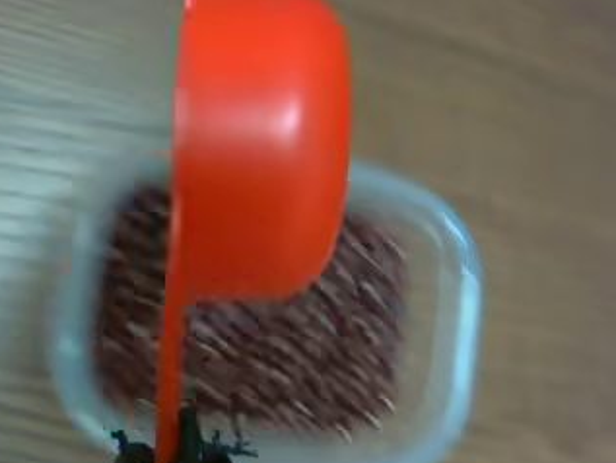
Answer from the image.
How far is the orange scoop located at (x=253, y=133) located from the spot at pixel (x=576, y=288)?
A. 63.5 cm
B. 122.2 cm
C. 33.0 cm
C
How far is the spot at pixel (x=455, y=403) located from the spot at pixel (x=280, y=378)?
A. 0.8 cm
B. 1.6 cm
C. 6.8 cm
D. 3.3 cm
C
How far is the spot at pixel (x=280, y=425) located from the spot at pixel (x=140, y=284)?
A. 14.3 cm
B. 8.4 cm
B
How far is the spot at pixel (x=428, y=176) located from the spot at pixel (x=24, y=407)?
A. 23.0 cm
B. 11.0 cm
A
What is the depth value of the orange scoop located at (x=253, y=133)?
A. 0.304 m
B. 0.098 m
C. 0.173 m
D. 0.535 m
B
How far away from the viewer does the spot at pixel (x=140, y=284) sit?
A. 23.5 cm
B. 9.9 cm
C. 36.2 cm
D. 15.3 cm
A
